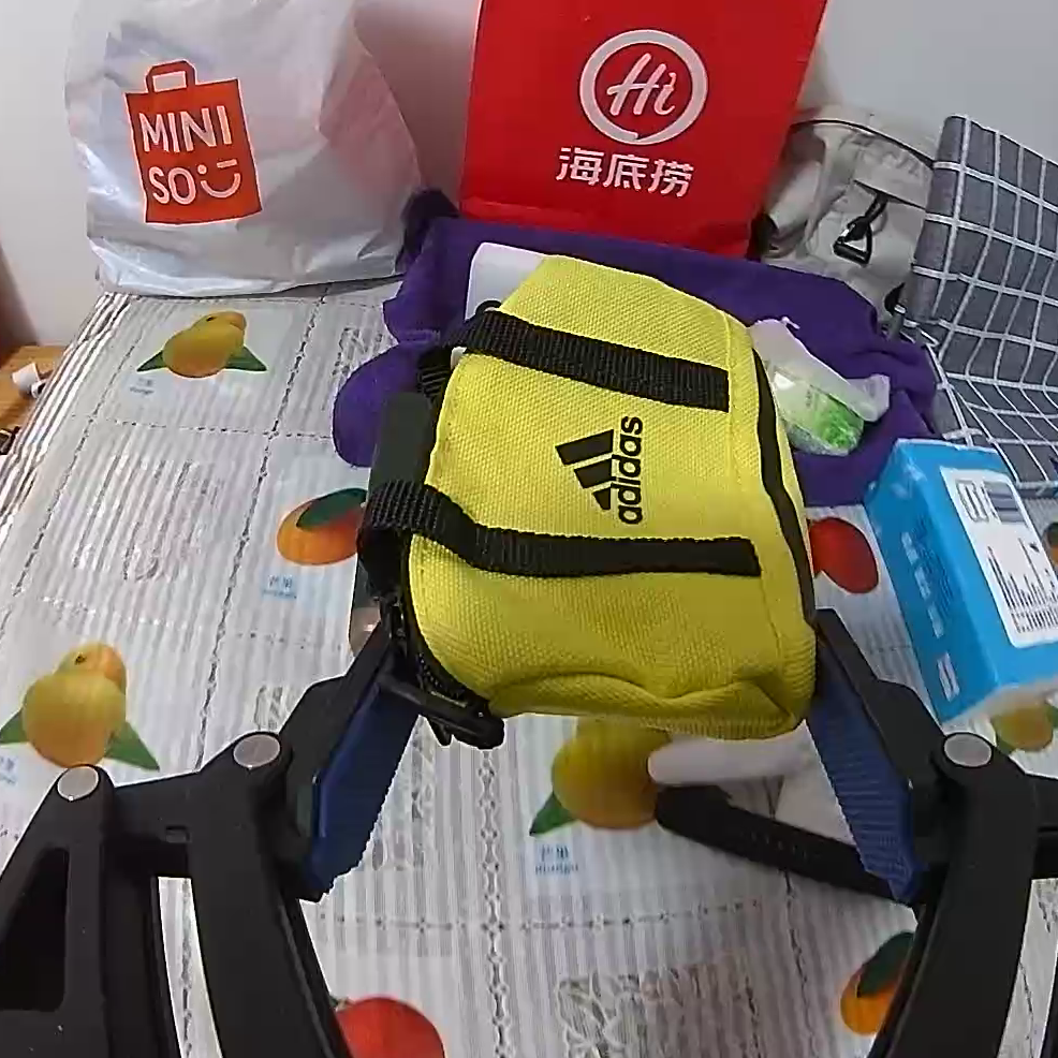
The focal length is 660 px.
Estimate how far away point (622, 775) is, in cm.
25.7
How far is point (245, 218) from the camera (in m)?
0.334
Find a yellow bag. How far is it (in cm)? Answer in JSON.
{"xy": [588, 534], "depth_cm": 10.8}
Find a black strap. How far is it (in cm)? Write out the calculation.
Position in the image: (397, 505)
Edge pixels: (365, 512), (747, 577)
Size in the image = √((747 - 365)² + (577 - 512)²) = 387 px
Real size ≈ 6.3 cm
Distance = focal length × real size / size in the image = 660 × 6.3 / 387 = 10.7 cm
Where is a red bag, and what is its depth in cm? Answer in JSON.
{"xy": [642, 55], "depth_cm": 37.7}
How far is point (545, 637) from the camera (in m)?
0.095
